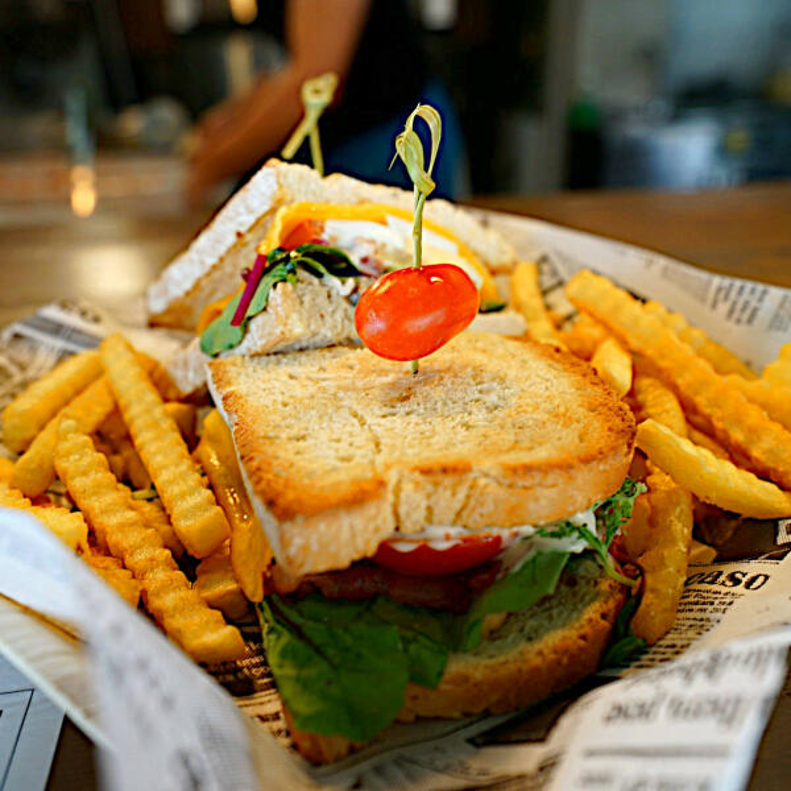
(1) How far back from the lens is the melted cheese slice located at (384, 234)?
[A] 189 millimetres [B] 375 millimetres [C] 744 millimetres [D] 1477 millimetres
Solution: B
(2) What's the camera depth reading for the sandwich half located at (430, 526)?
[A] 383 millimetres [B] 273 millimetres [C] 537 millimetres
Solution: B
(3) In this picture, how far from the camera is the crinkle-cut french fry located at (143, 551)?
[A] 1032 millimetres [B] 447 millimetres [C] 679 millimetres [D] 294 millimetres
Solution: D
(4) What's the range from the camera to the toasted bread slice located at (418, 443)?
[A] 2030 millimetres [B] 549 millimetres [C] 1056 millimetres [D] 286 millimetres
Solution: D
